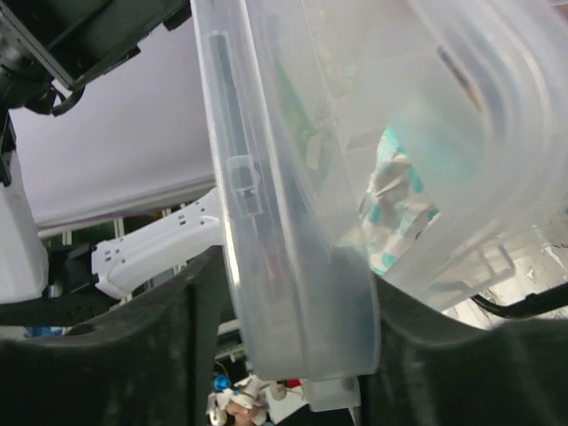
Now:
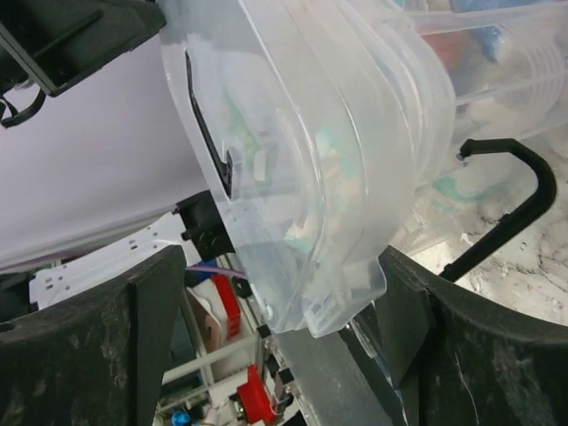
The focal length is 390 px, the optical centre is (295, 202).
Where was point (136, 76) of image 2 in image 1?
[193, 40]
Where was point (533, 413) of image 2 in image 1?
on the gripper
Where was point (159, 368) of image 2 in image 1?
on the gripper
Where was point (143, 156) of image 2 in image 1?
[198, 123]
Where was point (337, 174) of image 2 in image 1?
moved
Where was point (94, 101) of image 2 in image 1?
[151, 65]
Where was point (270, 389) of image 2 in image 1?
hidden
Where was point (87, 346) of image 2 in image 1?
on the gripper
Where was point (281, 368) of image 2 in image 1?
hidden
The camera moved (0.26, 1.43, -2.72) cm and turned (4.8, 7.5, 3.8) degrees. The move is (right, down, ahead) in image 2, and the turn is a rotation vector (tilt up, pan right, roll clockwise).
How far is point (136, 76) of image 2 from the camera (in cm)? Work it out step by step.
Same point in image 1: (193, 40)
Lens distortion: small
Without the rotation = (193, 40) rotated by (-4.8, -7.5, -3.8) degrees = (130, 80)
Shift in x = 130 - 136 = -6 px, too small to triangulate
Estimated depth ≈ 62.2 cm
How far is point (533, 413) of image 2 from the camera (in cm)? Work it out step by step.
Same point in image 1: it moves with the camera, so can't triangulate
Estimated depth ≈ 5.7 cm
